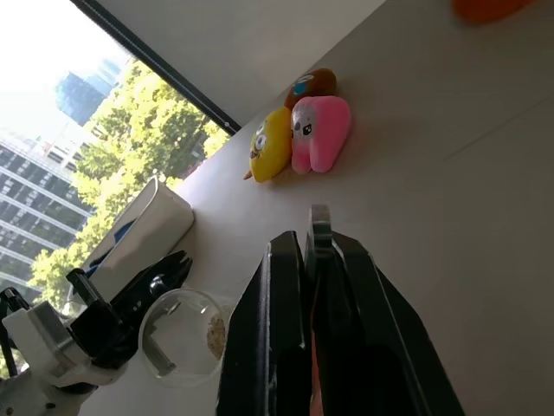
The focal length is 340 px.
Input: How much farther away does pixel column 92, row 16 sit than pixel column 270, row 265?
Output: around 0.670m
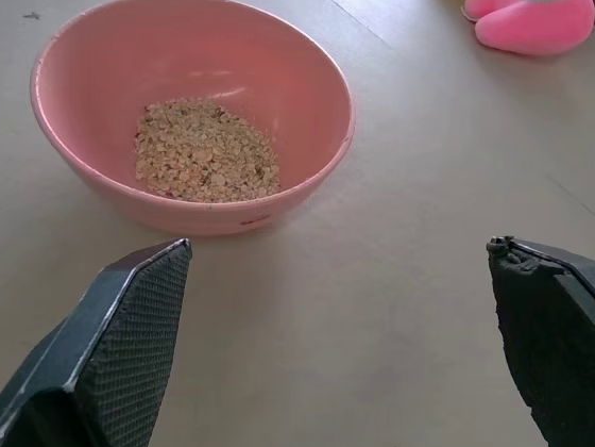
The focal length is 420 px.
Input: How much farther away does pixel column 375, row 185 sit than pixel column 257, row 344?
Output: around 0.069m
